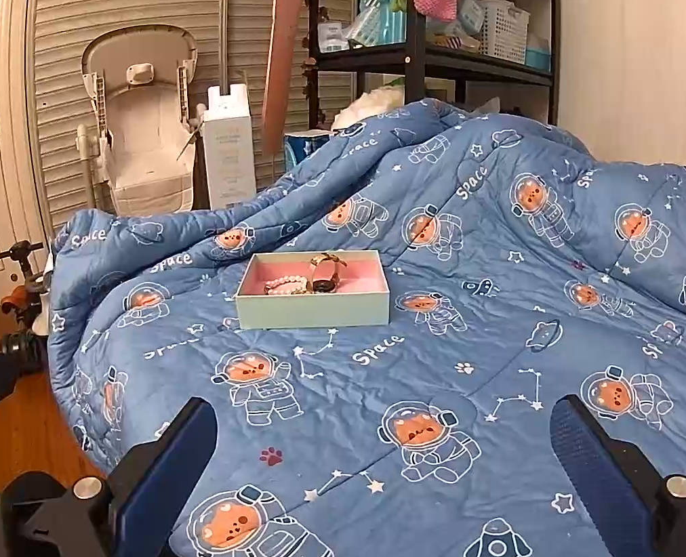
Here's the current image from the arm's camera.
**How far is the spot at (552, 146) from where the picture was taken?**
68.0 centimeters

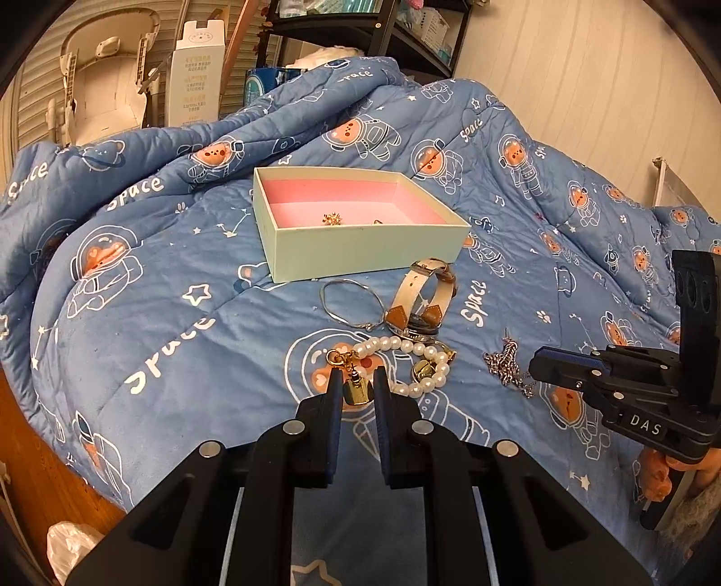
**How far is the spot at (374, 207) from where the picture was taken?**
36.1 centimeters

